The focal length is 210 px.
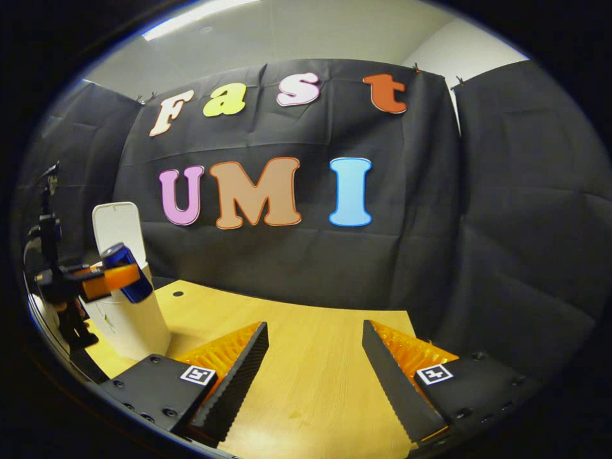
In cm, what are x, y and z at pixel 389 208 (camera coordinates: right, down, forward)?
(31.3, -9.5, 74.0)

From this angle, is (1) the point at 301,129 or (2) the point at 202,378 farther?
(1) the point at 301,129

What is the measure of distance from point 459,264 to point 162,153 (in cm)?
155.7

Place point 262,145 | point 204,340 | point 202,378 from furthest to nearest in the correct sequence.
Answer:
point 262,145, point 204,340, point 202,378

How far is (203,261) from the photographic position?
2.927 ft

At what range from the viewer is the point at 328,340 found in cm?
53.7

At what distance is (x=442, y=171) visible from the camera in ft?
2.202

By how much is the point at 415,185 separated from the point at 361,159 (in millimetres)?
237

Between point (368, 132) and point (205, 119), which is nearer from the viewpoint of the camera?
point (368, 132)

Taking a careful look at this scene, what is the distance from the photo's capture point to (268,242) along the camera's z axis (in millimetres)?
832

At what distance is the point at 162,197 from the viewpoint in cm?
87.6

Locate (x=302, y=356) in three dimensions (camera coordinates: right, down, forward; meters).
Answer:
(-0.013, 0.380, 0.463)

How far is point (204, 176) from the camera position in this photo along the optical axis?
826 millimetres

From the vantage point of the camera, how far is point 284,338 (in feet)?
1.796

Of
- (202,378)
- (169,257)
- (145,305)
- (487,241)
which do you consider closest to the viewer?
(202,378)

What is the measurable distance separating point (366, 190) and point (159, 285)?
118.1 cm

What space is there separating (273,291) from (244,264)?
182mm

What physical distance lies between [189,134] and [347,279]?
1.079 metres

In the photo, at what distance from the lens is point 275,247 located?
32.71 inches

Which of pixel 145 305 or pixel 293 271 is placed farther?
pixel 293 271

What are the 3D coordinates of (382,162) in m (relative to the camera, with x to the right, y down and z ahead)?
(0.283, -0.296, 0.722)

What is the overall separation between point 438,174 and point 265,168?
67.8cm

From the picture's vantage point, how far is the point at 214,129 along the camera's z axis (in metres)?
0.802
